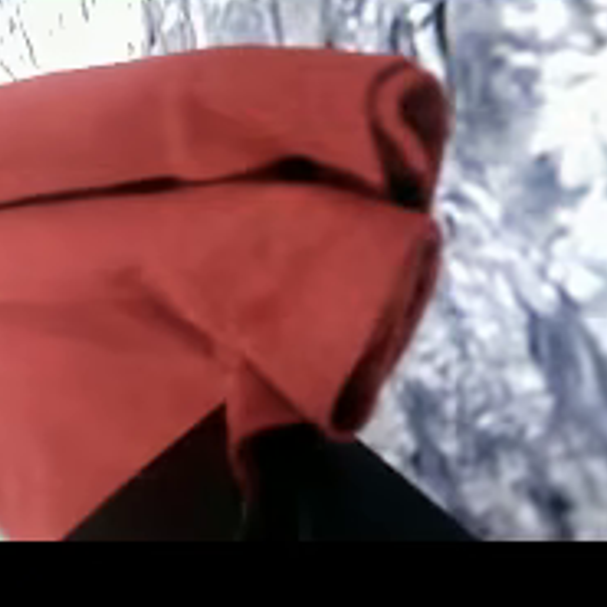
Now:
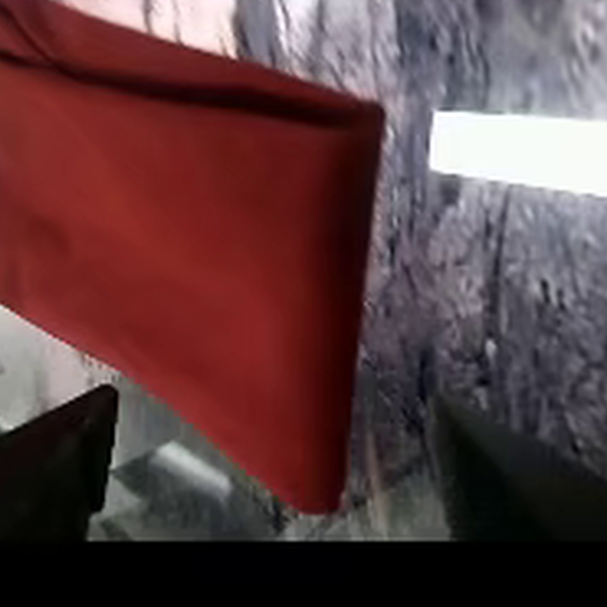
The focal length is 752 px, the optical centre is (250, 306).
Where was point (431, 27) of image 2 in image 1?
moved
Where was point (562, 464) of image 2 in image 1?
on the gripper
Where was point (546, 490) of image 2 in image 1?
on the gripper
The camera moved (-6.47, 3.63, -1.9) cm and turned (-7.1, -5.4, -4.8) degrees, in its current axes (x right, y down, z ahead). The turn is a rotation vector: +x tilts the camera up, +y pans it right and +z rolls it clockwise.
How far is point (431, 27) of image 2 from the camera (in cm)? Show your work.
Match in image 1: it moved, so can't triangulate
Estimated depth ~ 21.4 cm
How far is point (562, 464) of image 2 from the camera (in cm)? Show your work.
Match in image 1: it moves with the camera, so can't triangulate
Estimated depth ~ 11.7 cm
